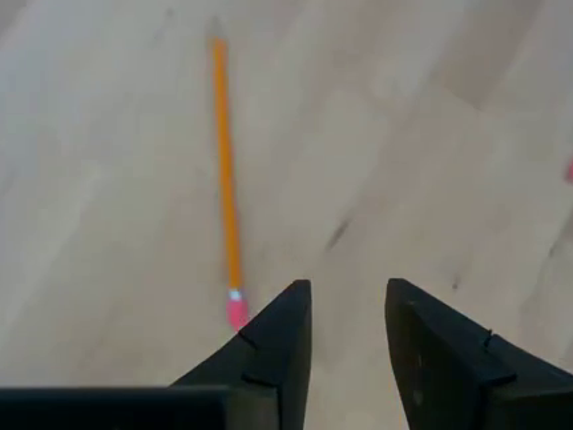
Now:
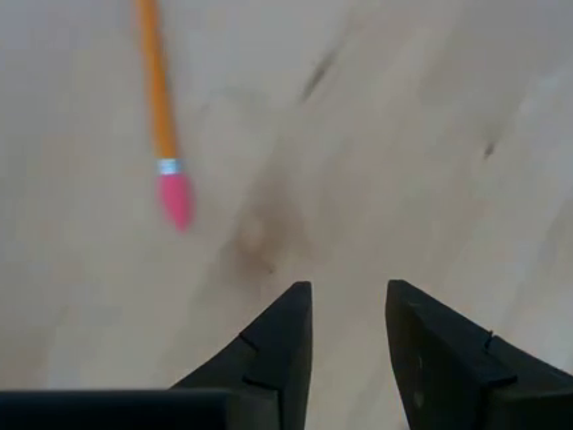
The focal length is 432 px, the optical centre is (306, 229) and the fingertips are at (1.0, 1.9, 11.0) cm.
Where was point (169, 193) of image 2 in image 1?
[234, 315]
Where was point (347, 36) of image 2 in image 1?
[357, 209]
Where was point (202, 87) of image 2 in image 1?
[261, 237]
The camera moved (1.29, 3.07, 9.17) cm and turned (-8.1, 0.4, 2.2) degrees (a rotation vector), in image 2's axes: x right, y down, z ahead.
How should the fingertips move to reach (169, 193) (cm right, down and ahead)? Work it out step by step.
Match in image 1: (234, 315)
Lens distortion: small
Without the rotation = (234, 315) rotated by (8.1, -0.4, -2.2) degrees = (234, 256)
Parallax in x = 234 - 169 = 65 px
Pixels from centre = 234 - 306 = -72 px
Depth = (focal length * move right - pixels from centre * move ahead) / parallax = (432 * 1.29 - (-72) * 9.17) / 65 = (557.28 - (-660.24)) / 65 = 1217.52 / 65 = 18.7 cm
Right of the camera = (x - centre x) * depth / focal length = (169 - 306) * 18.7 / 432 = -5.9 cm
Down from the camera = (y - centre y) * depth / focal length = (193 - 229) * 18.7 / 432 = -1.6 cm
Offset = (right, down, depth) - fingertips = (-5.9, -1.6, 18.7) - (1.0, 1.9, 11.0) = (-6.9, -3.5, 7.7) cm
Between the fingers? no
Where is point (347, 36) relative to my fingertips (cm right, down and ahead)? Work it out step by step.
Match in image 1: (357, 209)
Lens distortion: small
Without the rotation = (357, 209) rotated by (8.1, -0.4, -2.2) degrees = (353, 145)
Parallax in y = 145 - 36 = 109 px
Pixels from centre = 145 - 229 = -84 px
Depth = (focal length * move down - pixels from centre * move ahead) / parallax = (432 * 3.07 - (-84) * 9.17) / 109 = (1326.24 - (-770.28)) / 109 = 2096.52 / 109 = 19.2 cm
Right of the camera = (x - centre x) * depth / focal length = (347 - 306) * 19.2 / 432 = 1.8 cm
Down from the camera = (y - centre y) * depth / focal length = (36 - 229) * 19.2 / 432 = -8.6 cm
Offset = (right, down, depth) - fingertips = (1.8, -8.6, 19.2) - (1.0, 1.9, 11.0) = (0.8, -10.5, 8.2) cm
Between the fingers? no
